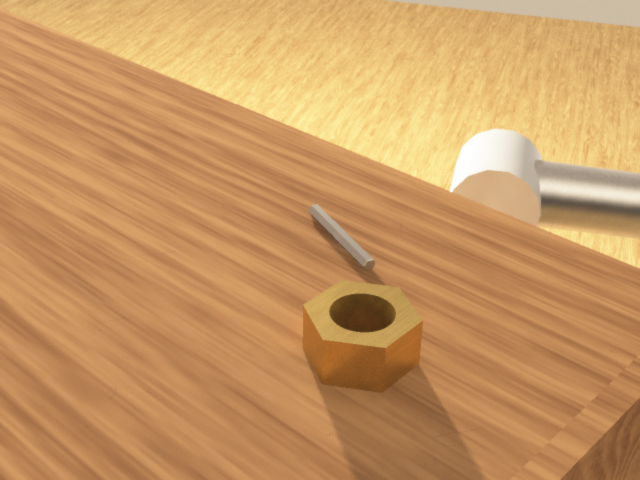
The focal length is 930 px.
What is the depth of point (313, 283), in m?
0.33
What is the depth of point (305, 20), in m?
4.67
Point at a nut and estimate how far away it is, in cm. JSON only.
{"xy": [361, 350], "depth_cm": 27.1}
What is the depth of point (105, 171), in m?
0.40
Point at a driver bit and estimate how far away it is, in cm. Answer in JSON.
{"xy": [342, 237], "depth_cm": 34.7}
